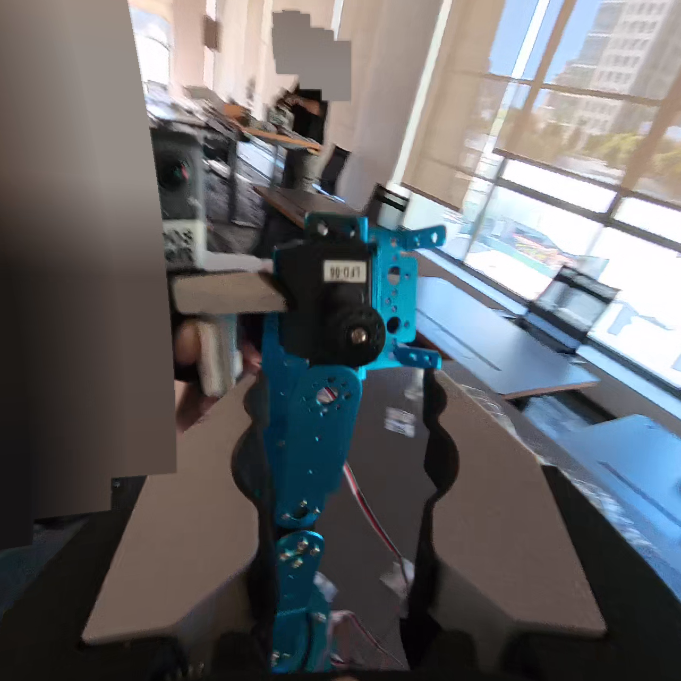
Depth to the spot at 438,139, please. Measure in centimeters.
488
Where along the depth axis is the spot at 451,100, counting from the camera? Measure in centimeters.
472
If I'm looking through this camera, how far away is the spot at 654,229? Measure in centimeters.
323
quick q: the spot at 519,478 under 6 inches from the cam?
Yes
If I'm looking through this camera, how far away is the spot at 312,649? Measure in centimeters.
24
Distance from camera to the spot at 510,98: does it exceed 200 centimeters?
Yes
